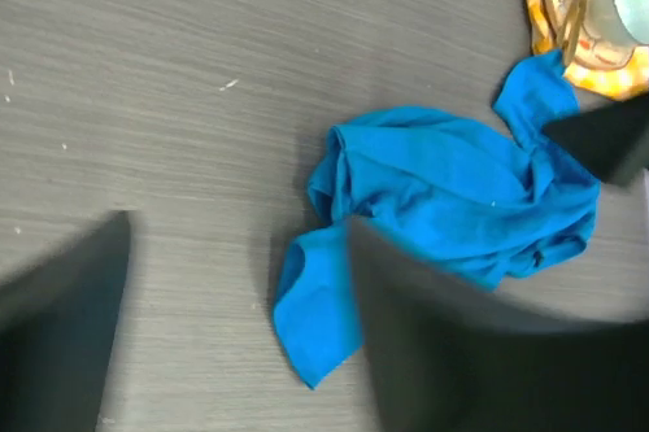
Is the blue t-shirt at column 443, row 196 beyond where the jaws end up after a 10 cm advance along their pointing direction? Reply YES or NO.
YES
How far should you strafe to line up with the blue t-shirt at column 443, row 196 in centimeters?
20.6 cm to the right
